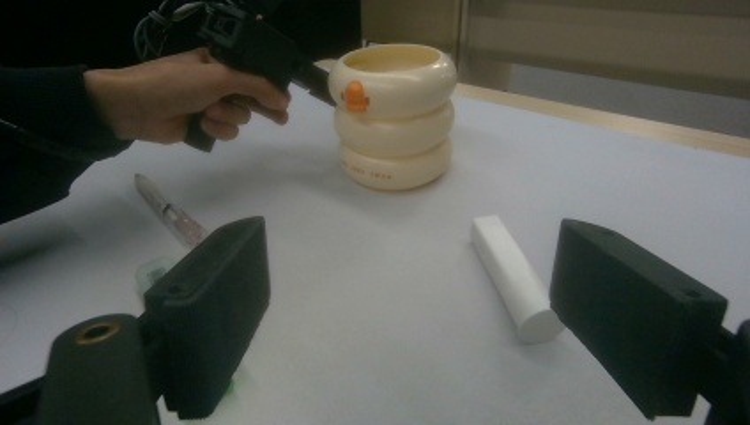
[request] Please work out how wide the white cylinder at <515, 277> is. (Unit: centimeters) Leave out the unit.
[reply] 2.4
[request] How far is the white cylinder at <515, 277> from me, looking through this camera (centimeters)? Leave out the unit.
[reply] 21.5
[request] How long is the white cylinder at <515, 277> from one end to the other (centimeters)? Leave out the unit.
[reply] 8.7
